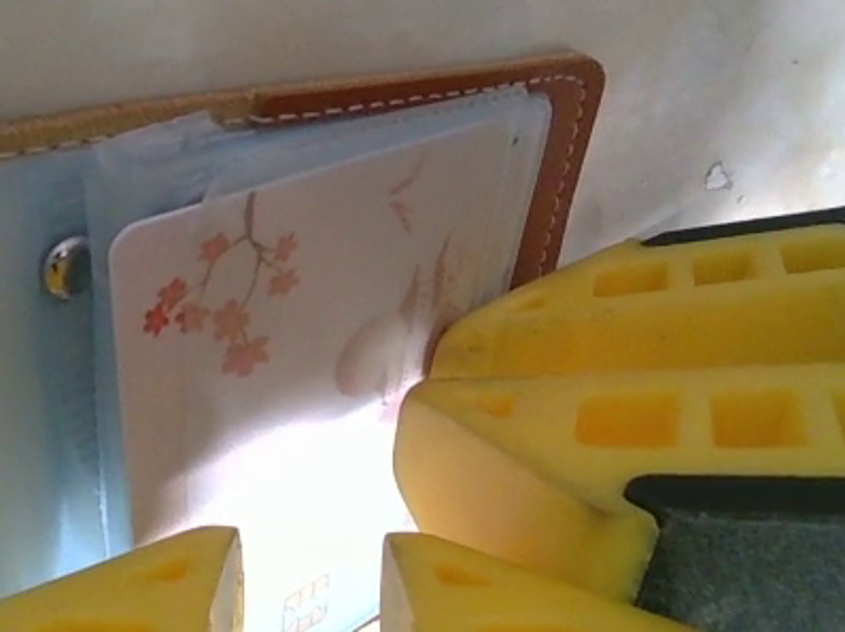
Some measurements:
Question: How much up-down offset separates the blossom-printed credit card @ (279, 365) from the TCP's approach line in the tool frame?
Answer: 1.7 cm up

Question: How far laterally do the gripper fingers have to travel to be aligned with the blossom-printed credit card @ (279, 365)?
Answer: 0.4 cm left

